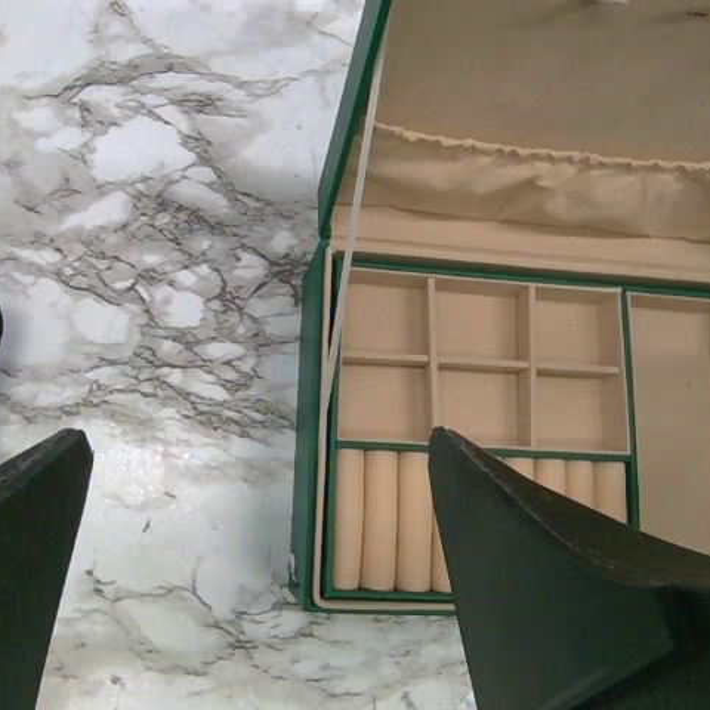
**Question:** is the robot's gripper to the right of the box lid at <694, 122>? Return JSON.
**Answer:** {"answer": false}

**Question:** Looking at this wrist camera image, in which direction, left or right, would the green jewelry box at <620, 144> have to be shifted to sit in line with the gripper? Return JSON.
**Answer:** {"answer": "left"}

